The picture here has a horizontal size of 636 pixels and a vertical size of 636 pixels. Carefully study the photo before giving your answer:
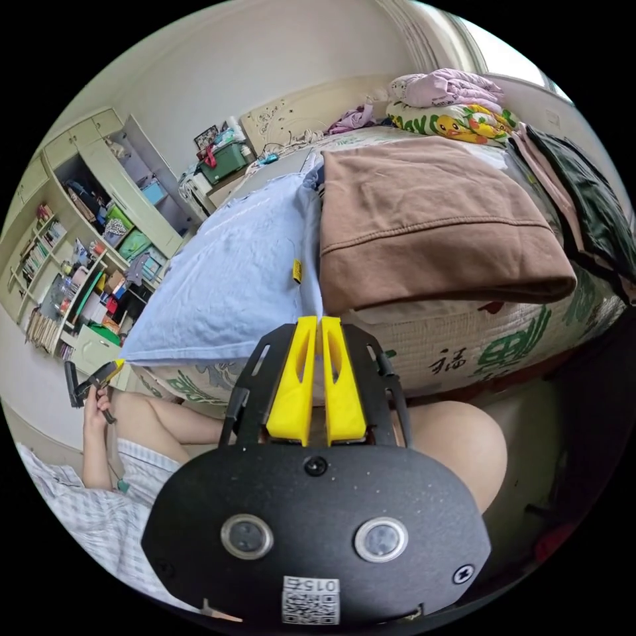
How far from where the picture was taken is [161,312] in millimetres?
542

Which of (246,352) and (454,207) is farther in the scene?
(246,352)

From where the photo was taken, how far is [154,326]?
0.522 m

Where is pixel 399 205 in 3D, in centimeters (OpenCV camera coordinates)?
(13.0, -18.9, 24.9)

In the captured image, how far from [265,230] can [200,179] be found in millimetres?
3338

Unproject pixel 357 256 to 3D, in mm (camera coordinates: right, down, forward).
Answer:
(57, -96, 259)

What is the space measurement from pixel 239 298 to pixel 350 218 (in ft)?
0.937

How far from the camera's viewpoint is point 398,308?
0.277m

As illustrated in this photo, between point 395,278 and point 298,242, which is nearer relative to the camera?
point 395,278

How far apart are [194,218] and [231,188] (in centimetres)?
180.8

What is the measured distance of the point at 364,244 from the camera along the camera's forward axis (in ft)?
0.842

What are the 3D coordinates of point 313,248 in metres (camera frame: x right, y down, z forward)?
(-0.010, -0.160, 0.384)

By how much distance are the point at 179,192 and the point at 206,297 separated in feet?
11.702

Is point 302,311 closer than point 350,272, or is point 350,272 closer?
point 350,272

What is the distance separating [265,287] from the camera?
38.4 centimetres

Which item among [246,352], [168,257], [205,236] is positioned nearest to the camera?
[246,352]

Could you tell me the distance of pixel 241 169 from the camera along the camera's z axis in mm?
2346

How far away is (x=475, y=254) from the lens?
7.39 inches

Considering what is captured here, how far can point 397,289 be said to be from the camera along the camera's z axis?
25.0 centimetres

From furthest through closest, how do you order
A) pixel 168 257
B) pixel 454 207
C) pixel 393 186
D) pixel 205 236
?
1. pixel 168 257
2. pixel 205 236
3. pixel 393 186
4. pixel 454 207

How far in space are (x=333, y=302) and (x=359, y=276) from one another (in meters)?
0.058

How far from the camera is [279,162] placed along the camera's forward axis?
5.257 ft

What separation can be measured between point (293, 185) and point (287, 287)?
700mm
